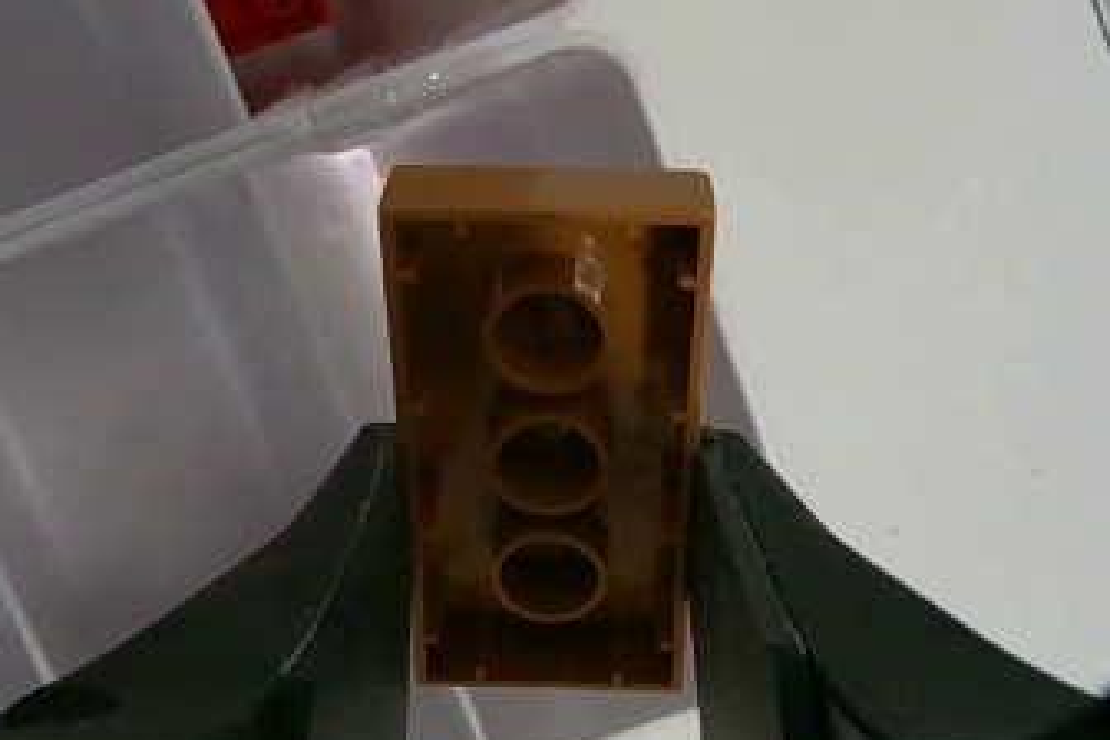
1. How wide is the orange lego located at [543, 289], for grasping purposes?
approximately 3.1 centimeters
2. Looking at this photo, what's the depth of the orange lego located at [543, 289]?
approximately 12.5 centimeters
